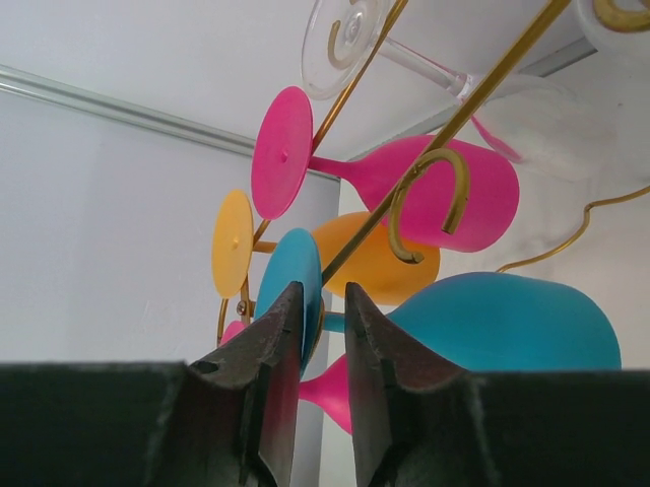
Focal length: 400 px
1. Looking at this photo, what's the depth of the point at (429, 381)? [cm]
6.5 cm
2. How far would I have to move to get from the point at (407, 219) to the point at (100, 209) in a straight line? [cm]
57.7 cm
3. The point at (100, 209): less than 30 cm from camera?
no
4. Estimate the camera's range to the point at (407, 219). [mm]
261 mm
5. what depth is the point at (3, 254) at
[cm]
57.6 cm
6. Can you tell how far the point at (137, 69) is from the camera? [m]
0.564 m
